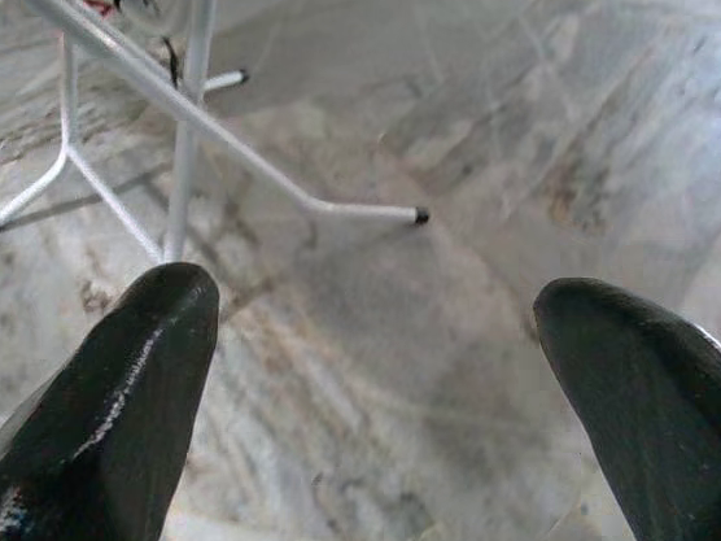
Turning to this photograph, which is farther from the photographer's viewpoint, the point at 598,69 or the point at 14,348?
the point at 598,69

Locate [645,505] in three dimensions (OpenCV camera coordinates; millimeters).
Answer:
(39, 32, 73)

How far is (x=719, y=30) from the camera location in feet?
4.136

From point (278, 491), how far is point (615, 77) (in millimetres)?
1090

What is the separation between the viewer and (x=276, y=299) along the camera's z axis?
0.886 meters

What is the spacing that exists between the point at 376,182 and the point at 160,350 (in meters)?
0.959

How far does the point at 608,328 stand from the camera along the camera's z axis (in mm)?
81

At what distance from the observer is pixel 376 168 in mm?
1033

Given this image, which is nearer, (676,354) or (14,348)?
(676,354)

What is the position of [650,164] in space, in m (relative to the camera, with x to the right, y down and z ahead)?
(0.564, -0.207, 1.031)

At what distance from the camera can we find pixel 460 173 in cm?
102.1

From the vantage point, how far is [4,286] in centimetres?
91.6

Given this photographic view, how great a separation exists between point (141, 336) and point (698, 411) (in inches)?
2.74

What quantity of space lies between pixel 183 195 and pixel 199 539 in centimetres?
45.2

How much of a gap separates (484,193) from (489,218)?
0.058m

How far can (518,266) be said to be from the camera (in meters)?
0.911

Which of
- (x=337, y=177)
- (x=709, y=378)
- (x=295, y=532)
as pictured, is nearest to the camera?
(x=709, y=378)

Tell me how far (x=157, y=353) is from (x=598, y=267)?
0.943 m

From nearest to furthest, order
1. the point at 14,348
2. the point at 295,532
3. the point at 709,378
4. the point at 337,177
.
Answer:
the point at 709,378
the point at 295,532
the point at 14,348
the point at 337,177

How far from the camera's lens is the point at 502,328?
85.0cm

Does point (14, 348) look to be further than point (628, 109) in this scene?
No

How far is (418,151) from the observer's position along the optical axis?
1.054 metres

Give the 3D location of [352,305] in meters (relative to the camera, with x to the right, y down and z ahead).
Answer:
(-0.014, 0.058, 0.876)
